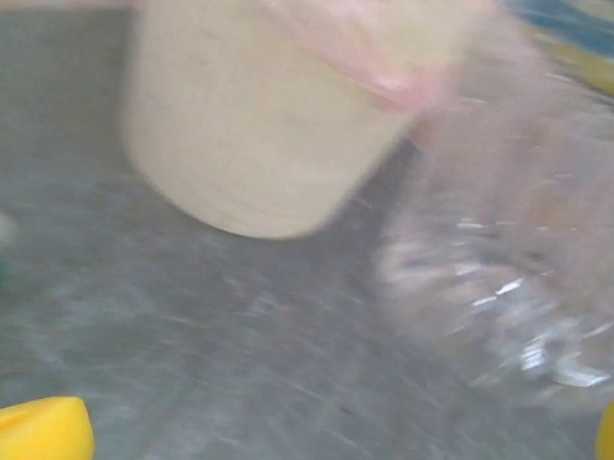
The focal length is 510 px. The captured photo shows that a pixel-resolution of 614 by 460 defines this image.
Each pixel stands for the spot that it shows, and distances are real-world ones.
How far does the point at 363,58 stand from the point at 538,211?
0.456 metres

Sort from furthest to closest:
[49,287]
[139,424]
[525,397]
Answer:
[525,397], [49,287], [139,424]

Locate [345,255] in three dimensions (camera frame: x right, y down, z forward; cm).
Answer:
(3.6, 2.4, 47.4)

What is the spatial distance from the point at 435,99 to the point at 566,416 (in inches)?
13.02

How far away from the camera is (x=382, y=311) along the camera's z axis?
45.0 centimetres

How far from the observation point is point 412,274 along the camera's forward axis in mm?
498

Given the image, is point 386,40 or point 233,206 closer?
point 386,40

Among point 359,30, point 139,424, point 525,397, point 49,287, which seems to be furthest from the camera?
point 525,397

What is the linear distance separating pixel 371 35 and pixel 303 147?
0.313 feet

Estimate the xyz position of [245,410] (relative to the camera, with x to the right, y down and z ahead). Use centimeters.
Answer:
(-4.1, 12.0, 33.9)

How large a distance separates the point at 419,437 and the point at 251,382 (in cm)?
13.7

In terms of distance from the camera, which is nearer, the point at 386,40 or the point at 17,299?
the point at 386,40

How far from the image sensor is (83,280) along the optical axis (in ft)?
1.148

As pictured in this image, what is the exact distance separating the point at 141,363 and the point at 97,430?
48 mm

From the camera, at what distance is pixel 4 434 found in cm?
7.7

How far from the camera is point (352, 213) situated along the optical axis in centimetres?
51.8

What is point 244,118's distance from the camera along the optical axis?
33.9 cm

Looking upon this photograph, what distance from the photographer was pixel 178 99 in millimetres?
354

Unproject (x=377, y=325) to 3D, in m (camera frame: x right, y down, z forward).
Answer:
(0.061, 0.083, 0.436)

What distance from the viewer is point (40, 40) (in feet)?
1.575

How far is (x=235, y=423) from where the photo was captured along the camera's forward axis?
331 mm

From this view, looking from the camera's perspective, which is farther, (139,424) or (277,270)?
(277,270)

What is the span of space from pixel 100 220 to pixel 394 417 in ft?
0.872
